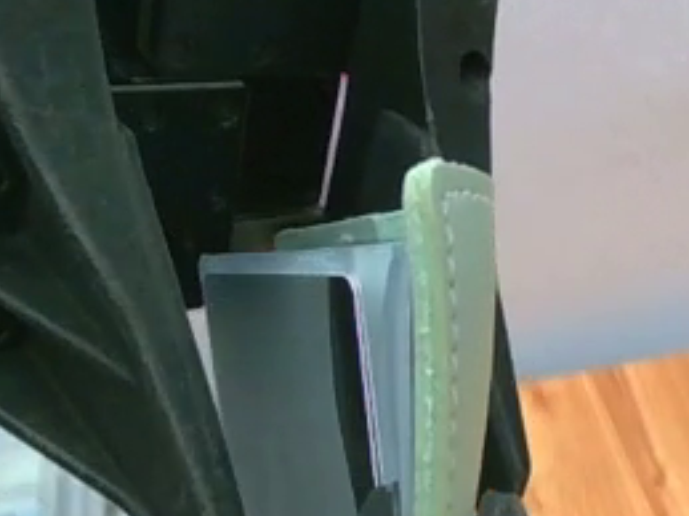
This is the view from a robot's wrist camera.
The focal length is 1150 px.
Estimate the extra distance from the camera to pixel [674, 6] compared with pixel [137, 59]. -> 47.4 cm
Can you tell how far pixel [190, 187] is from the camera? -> 22.5 cm
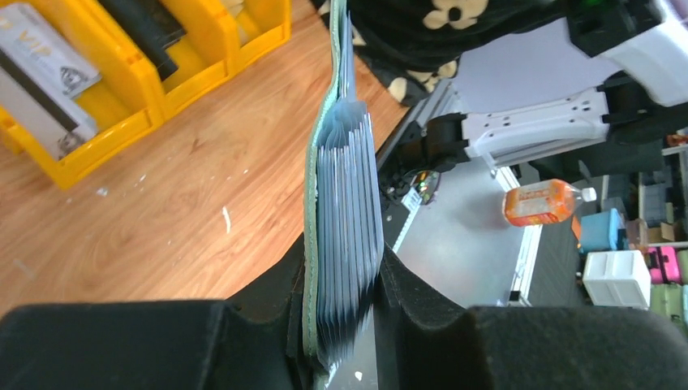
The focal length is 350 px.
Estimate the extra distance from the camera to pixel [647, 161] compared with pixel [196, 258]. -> 174.3 cm
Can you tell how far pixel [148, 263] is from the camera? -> 38.2 cm
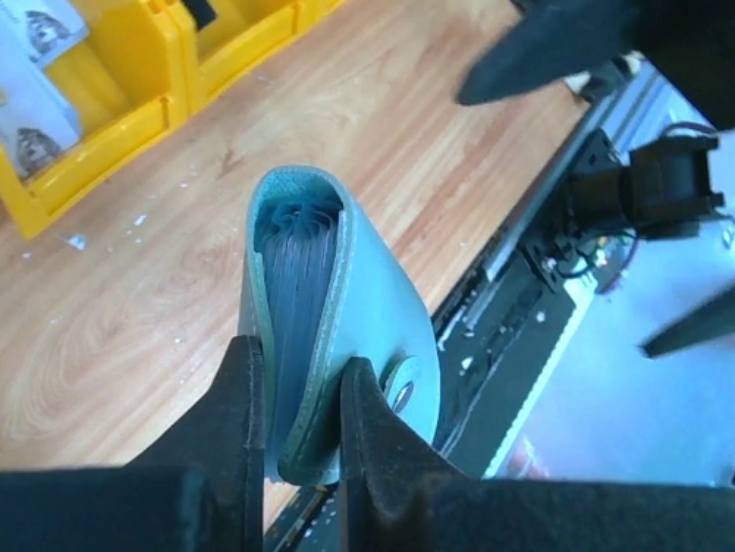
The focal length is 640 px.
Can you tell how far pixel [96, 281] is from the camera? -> 36.2 cm
